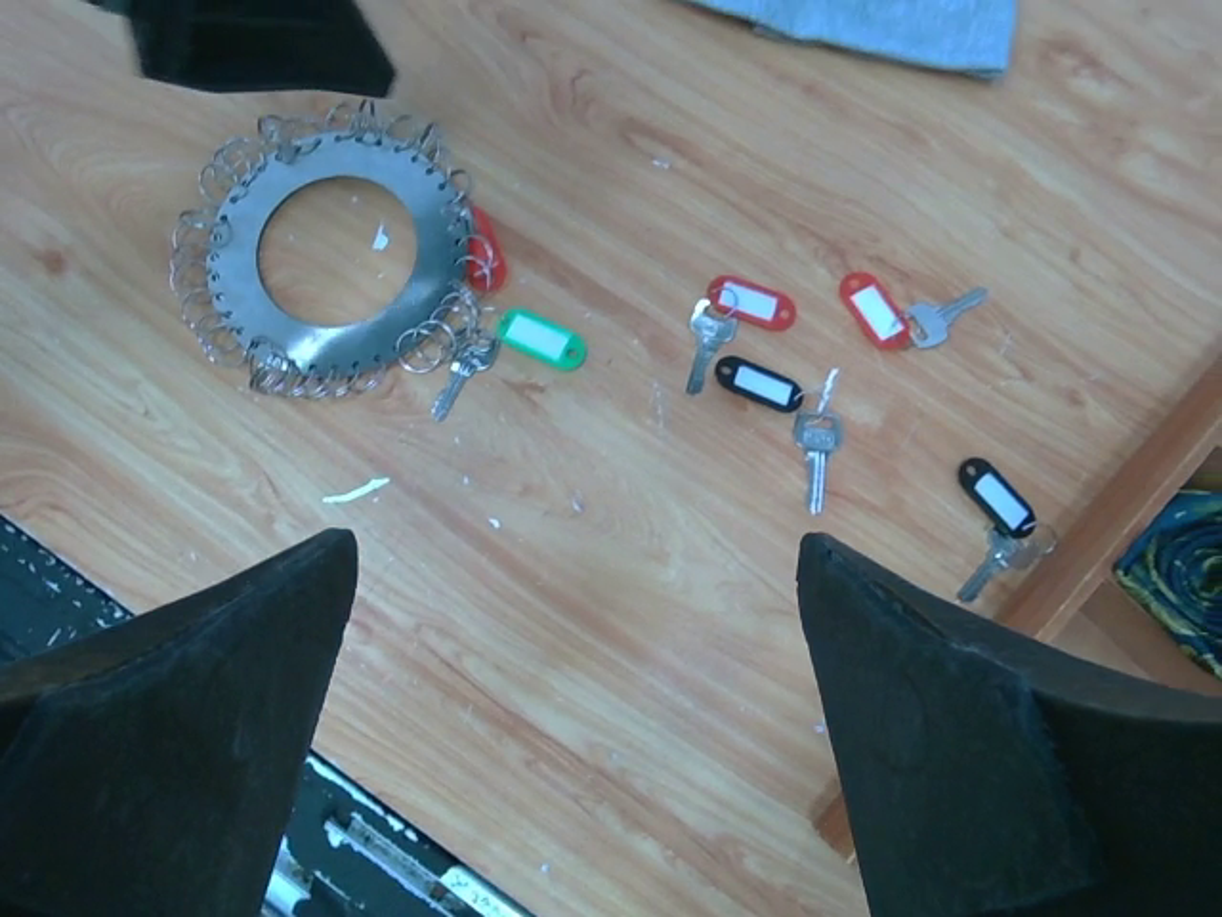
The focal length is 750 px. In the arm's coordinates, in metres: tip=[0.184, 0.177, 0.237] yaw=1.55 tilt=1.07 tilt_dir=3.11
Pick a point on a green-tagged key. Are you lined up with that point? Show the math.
Green-tagged key: pixel (527, 333)
Going straight down, the gripper lands at: (574, 586)
Error right in the image ≈ -0.027 m
Error up in the image ≈ 0.130 m
Image right, in the arm's axes = (cos(yaw), sin(yaw)) = (cos(1.55), sin(1.55)) = (0.021, 1.000)
Image up, in the arm's axes = (-sin(yaw), cos(yaw)) = (-1.000, 0.021)
Move = error right × image right + error up × image up = -0.027 × (0.021, 1.000) + 0.130 × (-1.000, 0.021) = (-0.131, -0.024) m
Goal = tip + move = (0.184, 0.177) + (-0.131, -0.024) = (0.053, 0.153) m
Length of the move = √((-0.131)² + (-0.024)²) = 0.133 m
Lined up (within 0.02 m)? 0.133 ≥ 0.02, so no
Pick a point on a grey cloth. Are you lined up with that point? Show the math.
Grey cloth: pixel (965, 37)
Going straight down, the gripper lands at: (574, 586)
Error right in the image ≈ 0.220 m
Error up in the image ≈ 0.313 m
Image right, in the arm's axes = (cos(yaw), sin(yaw)) = (cos(1.55), sin(1.55)) = (0.021, 1.000)
Image up, in the arm's axes = (-sin(yaw), cos(yaw)) = (-1.000, 0.021)
Move = error right × image right + error up × image up = 0.220 × (0.021, 1.000) + 0.313 × (-1.000, 0.021) = (-0.308, 0.227) m
Goal = tip + move = (0.184, 0.177) + (-0.308, 0.227) = (-0.124, 0.404) m
Length of the move = √((-0.308)² + 0.227²) = 0.383 m
Lined up (within 0.02 m)? 0.383 ≥ 0.02, so no
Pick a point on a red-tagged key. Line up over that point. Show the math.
Red-tagged key: pixel (736, 297)
Going straight down, the gripper lands at: (574, 586)
Error right in the image ≈ 0.083 m
Error up in the image ≈ 0.152 m
Image right, in the arm's axes = (cos(yaw), sin(yaw)) = (cos(1.55), sin(1.55)) = (0.021, 1.000)
Image up, in the arm's axes = (-sin(yaw), cos(yaw)) = (-1.000, 0.021)
Move = error right × image right + error up × image up = 0.083 × (0.021, 1.000) + 0.152 × (-1.000, 0.021) = (-0.150, 0.086) m
Goal = tip + move = (0.184, 0.177) + (-0.150, 0.086) = (0.034, 0.263) m
Length of the move = √((-0.150)² + 0.086²) = 0.173 m
Lined up before moving (within 0.02 m)? 0.173 ≥ 0.02, so no
